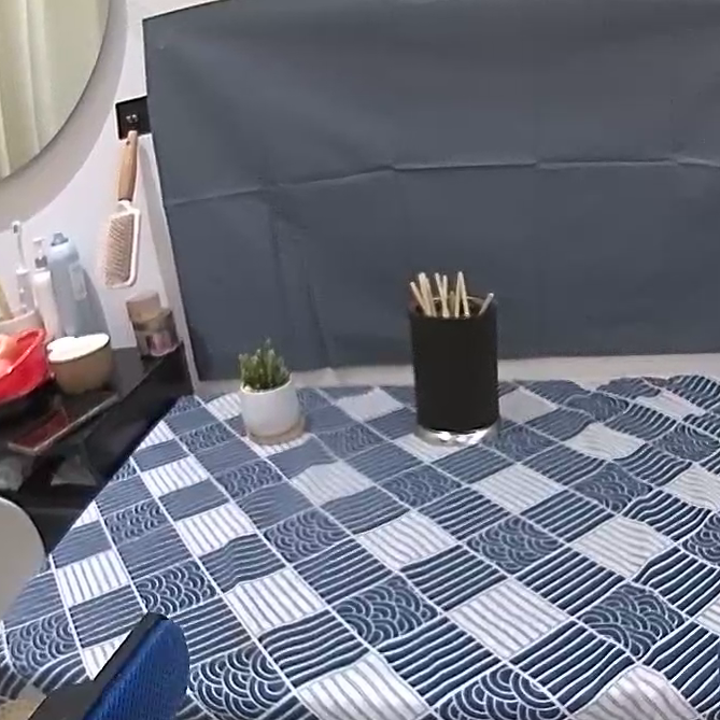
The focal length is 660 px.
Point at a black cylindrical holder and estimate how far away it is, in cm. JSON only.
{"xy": [454, 377], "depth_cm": 78.7}
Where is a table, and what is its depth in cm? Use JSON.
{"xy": [499, 555], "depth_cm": 61.5}
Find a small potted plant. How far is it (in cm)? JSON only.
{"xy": [270, 392], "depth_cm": 81.6}
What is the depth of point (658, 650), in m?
0.487
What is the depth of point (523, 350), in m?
1.026
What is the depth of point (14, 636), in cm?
51.3
